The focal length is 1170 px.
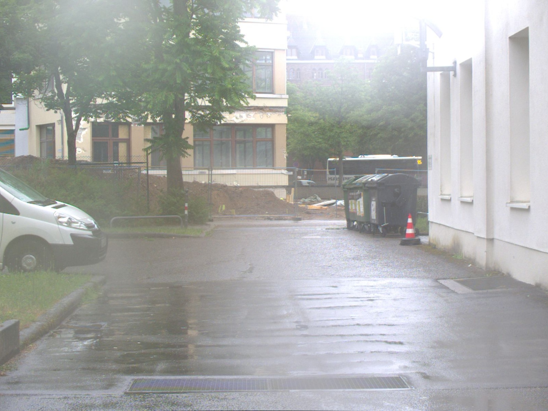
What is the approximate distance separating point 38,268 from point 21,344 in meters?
7.03

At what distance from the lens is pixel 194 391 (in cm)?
881

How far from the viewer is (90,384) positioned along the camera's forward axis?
8966mm

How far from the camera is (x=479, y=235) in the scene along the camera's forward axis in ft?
62.5

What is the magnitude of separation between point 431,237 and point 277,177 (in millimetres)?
39496

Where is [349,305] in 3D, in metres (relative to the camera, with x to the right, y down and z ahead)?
(0.90, 1.18, 14.04)

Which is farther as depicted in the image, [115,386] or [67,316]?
[67,316]

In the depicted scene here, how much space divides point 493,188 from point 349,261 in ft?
11.6

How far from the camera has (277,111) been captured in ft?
218

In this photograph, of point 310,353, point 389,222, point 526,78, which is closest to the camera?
point 310,353

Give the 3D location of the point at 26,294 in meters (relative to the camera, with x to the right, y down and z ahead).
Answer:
(-2.95, 1.06, 13.97)

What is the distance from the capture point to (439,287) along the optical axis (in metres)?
15.6

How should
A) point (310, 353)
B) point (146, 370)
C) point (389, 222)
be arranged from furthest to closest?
point (389, 222)
point (310, 353)
point (146, 370)

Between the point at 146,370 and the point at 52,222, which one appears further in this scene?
the point at 52,222

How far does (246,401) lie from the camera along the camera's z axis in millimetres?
8247

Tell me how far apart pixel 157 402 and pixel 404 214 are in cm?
1895

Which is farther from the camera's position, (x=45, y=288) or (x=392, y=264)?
(x=392, y=264)

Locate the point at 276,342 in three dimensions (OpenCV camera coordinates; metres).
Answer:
(0.02, 1.31, 11.29)

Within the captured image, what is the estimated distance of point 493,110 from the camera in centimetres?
1733

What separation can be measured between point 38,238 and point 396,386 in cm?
954

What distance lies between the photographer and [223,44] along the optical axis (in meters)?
32.2

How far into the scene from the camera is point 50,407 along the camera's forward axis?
816 centimetres

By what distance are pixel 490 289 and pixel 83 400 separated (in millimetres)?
7985
